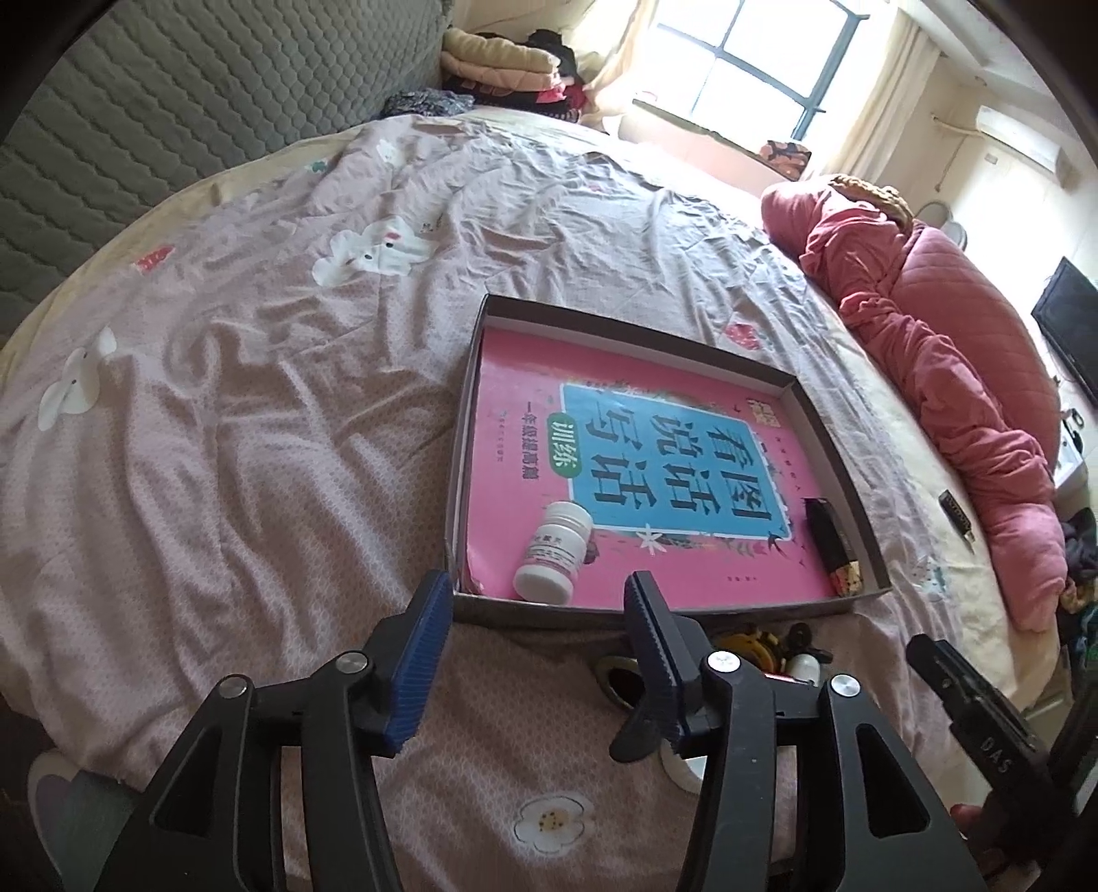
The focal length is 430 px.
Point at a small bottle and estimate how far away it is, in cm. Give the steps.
Pixel: (554, 556)
Endpoints: (530, 544), (582, 562)
Span in the image = √((582 − 530)² + (562 − 544)²) = 55 px
Actual span ≈ 2.5 cm
Distance from the camera = focal length × actual span ÷ span in the image = 430 × 2.5 ÷ 55 = 19.5 cm
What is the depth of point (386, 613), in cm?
16.6
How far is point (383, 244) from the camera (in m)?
0.359
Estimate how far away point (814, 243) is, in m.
0.733
